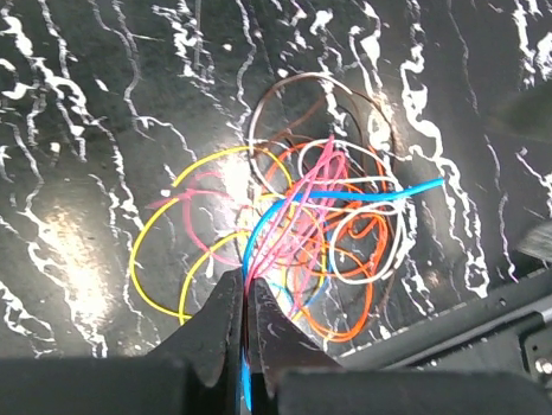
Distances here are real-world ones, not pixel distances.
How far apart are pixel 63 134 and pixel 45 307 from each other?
0.139 m

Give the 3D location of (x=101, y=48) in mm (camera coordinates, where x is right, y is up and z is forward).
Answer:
(-133, 121, 347)

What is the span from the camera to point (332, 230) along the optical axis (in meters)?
0.406

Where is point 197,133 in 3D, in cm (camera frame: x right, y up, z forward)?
(-6.4, 5.9, 37.1)

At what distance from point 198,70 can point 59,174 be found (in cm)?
13.5

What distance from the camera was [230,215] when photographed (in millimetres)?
386

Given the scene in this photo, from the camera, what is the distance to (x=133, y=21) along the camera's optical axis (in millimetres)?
350

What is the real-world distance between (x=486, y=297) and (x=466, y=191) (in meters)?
0.109

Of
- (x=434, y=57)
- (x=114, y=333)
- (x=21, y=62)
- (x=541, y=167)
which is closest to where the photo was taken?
(x=21, y=62)

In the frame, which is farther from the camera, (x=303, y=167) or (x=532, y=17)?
(x=532, y=17)

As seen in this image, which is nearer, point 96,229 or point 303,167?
point 96,229

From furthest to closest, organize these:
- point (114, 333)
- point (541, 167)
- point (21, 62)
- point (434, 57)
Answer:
point (541, 167) → point (434, 57) → point (114, 333) → point (21, 62)

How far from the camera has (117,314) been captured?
37.4cm

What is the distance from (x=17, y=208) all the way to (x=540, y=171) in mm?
465

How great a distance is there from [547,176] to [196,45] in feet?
1.146

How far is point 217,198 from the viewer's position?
38.1 centimetres

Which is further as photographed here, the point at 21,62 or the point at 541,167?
the point at 541,167

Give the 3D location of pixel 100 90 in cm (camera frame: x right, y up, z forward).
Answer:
(-13.5, 9.0, 35.0)

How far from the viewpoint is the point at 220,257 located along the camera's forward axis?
0.388 m

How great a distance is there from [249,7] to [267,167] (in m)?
0.127

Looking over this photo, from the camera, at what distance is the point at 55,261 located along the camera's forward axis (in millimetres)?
358

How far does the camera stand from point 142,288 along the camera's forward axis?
37.6 centimetres

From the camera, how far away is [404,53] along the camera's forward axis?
403mm
